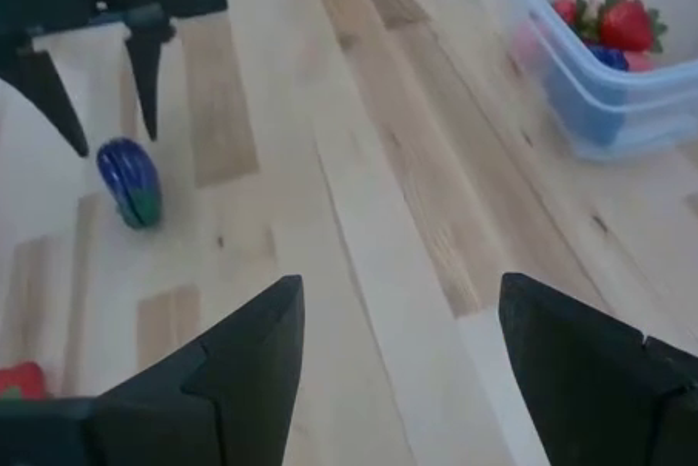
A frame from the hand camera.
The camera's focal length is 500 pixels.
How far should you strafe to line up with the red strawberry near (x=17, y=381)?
My estimate is 186 millimetres to the left.

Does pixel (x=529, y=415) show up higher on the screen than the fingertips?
No.

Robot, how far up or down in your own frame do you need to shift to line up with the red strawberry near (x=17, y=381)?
Target offset 119 millimetres down.

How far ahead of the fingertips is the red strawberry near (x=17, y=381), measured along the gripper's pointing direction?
Roughly 113 millimetres ahead of the tips.

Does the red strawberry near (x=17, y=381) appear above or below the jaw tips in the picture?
The red strawberry near (x=17, y=381) appears below the jaw tips in the picture.

